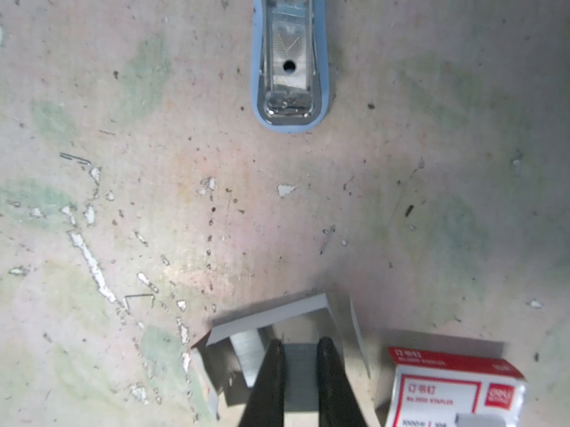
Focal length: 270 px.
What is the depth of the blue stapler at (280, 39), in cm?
9.8
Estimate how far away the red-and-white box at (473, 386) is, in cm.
10.5
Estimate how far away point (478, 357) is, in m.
0.115
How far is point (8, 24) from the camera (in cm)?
10.2
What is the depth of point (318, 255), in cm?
11.2
